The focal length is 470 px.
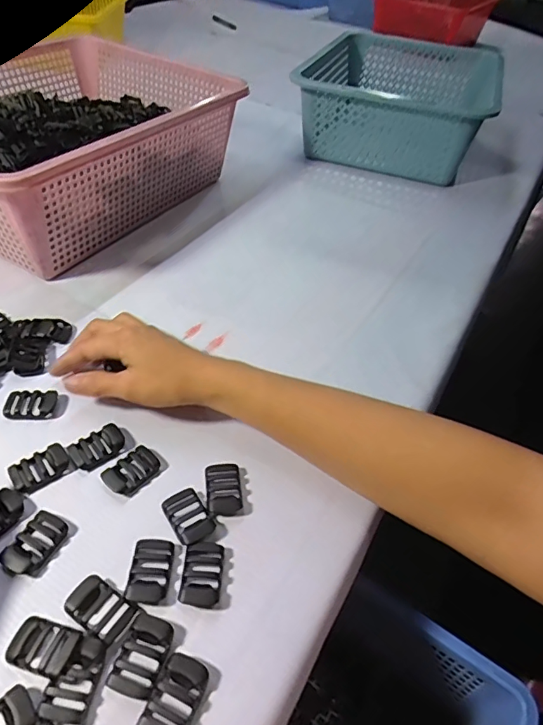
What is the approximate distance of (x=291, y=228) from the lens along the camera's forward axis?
585mm

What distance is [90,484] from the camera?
0.336 meters

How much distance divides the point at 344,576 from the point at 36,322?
0.343 meters

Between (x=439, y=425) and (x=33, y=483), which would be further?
(x=33, y=483)

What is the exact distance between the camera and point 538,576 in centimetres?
25.3

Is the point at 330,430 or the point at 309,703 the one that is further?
the point at 309,703

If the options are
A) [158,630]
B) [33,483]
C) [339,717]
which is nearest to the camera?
[158,630]

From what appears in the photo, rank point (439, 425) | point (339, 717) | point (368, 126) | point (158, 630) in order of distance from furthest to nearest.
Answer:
point (368, 126)
point (339, 717)
point (439, 425)
point (158, 630)

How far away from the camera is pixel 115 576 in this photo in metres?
0.293

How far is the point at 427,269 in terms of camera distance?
551 millimetres

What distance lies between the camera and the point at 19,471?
1.093 ft

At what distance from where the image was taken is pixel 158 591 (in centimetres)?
28.5

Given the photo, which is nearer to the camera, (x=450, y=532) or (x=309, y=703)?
(x=450, y=532)

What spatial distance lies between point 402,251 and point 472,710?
466mm

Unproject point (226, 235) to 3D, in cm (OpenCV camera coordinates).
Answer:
(-5.4, -15.2, 57.0)

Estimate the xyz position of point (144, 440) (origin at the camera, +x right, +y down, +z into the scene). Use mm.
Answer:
(-98, 60, 366)

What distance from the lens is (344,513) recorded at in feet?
1.084

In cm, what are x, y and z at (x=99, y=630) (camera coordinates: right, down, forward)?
(-9.8, 15.3, 27.0)

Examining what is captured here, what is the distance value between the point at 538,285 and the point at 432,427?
2.881 feet

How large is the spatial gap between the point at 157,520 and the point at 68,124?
0.455 meters

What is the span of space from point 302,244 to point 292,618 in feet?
1.352

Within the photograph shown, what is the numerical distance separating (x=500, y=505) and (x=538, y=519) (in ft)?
0.065

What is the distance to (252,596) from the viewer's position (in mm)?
294
